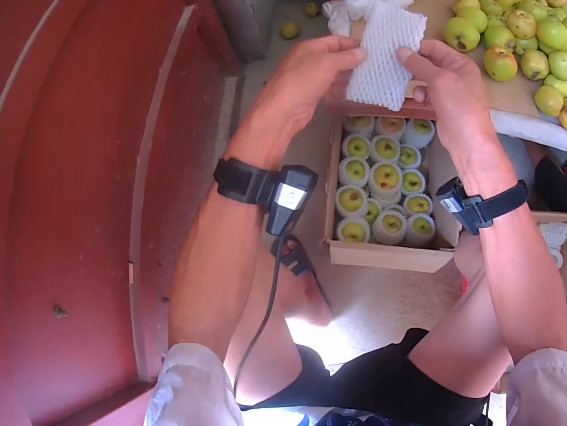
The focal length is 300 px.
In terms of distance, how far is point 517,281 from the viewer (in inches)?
8.91

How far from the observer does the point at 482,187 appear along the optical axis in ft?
0.792

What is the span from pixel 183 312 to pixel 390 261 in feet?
1.387

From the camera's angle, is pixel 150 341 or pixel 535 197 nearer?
pixel 150 341

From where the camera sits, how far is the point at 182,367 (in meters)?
0.252

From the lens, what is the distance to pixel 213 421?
0.717ft

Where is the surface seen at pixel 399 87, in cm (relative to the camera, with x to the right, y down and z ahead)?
(12.2, -14.6, 30.1)

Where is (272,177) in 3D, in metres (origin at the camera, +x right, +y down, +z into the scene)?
(-0.011, -0.034, 0.289)

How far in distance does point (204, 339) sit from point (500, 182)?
33.4 cm

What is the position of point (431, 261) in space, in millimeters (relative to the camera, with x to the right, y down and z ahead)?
(289, 91, 536)

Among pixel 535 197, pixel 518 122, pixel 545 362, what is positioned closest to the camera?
pixel 545 362

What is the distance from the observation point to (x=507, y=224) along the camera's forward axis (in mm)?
230

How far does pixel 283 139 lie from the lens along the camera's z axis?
289 mm

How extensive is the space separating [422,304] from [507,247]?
0.554 m

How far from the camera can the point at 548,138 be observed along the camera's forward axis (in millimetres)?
360

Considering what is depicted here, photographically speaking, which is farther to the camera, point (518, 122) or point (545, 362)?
point (518, 122)

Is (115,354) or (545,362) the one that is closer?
(545,362)

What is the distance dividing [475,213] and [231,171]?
9.44 inches

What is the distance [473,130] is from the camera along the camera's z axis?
8.91 inches

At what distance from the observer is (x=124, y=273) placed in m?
0.452

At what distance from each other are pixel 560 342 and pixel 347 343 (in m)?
0.599

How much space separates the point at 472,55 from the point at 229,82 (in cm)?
70.7

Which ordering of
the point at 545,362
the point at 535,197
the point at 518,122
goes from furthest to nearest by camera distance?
the point at 535,197 > the point at 518,122 > the point at 545,362
